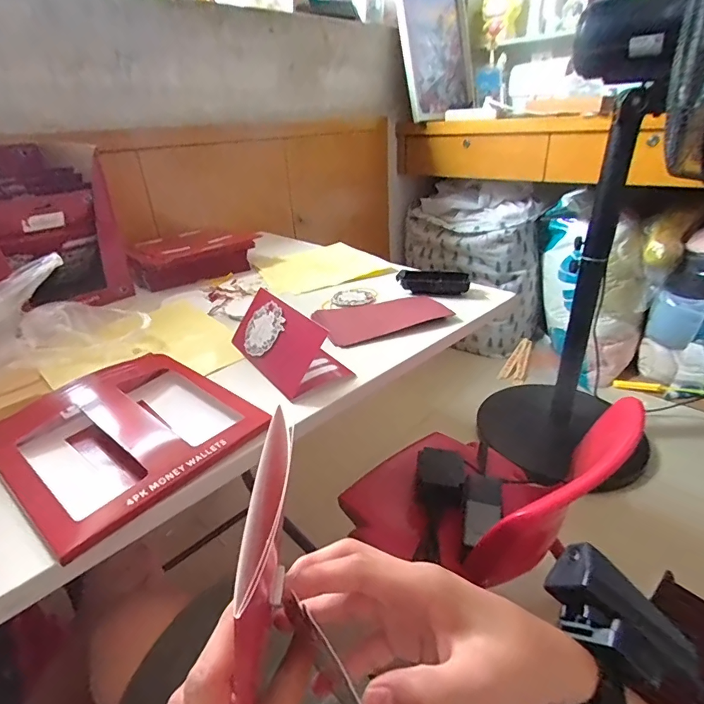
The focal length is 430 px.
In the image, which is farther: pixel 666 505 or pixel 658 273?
pixel 658 273

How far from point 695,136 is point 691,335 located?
621mm

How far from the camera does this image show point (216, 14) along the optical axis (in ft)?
3.142

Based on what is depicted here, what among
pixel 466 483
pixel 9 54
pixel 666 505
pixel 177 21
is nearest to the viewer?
pixel 466 483

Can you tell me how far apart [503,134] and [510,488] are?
107.6 centimetres

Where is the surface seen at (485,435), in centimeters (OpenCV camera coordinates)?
(40.2, 25.2, 129.1)

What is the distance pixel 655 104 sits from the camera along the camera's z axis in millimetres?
845

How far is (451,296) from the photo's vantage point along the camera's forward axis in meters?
0.701

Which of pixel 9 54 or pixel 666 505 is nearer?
pixel 9 54

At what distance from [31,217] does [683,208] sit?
59.18 inches

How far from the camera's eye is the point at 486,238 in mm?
1424

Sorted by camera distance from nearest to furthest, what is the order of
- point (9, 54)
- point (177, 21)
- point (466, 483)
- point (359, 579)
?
1. point (359, 579)
2. point (466, 483)
3. point (9, 54)
4. point (177, 21)

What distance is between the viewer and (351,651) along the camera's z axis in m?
0.230

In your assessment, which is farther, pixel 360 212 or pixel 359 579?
pixel 360 212

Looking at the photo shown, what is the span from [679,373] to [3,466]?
1.639 metres

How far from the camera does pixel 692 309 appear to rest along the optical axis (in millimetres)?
1253

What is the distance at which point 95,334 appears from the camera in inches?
22.30

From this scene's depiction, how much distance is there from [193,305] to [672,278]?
4.374 ft

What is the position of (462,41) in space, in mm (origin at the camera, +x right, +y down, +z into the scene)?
(390, -1097, 1517)

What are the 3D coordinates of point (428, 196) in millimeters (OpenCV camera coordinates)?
(277, -564, 1560)

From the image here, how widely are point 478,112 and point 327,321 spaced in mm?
1127

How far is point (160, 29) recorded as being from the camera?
0.894 m

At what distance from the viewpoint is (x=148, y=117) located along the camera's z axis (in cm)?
97.2
